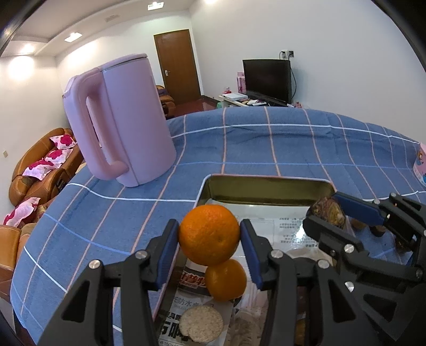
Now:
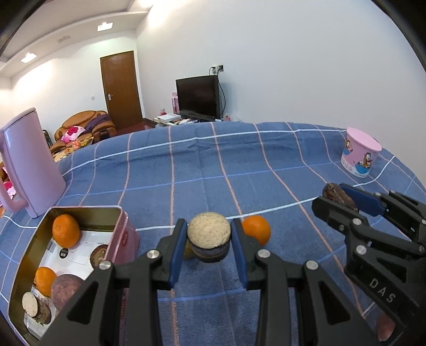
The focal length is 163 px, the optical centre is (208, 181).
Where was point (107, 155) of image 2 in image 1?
[243, 124]
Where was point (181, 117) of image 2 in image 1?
[248, 97]
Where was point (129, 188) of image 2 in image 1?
[280, 163]
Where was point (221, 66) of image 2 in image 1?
[291, 51]
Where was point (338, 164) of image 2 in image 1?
[412, 172]
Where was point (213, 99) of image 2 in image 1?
[284, 83]
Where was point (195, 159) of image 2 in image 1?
[332, 145]
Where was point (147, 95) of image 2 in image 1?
[206, 73]
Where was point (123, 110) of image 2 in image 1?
[180, 87]
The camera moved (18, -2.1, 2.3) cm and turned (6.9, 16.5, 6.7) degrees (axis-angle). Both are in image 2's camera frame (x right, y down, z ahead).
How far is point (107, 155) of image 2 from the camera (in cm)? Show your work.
Same point in image 1: (243, 124)
Lens distortion: too large to triangulate
Depth by eye ≈ 29.4 cm
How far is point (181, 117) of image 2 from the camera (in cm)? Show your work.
Same point in image 1: (248, 97)
Lens distortion: too large to triangulate
Depth by eye ≈ 193.3 cm
